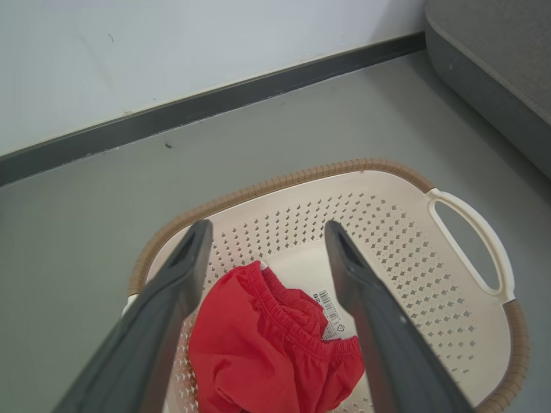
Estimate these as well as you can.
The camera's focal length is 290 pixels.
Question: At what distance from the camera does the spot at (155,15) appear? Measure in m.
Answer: Approx. 0.339 metres.

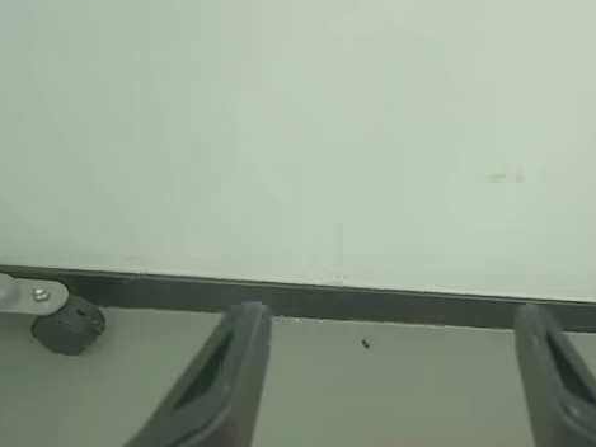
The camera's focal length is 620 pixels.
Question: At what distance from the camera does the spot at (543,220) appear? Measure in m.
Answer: Approx. 0.593 metres.

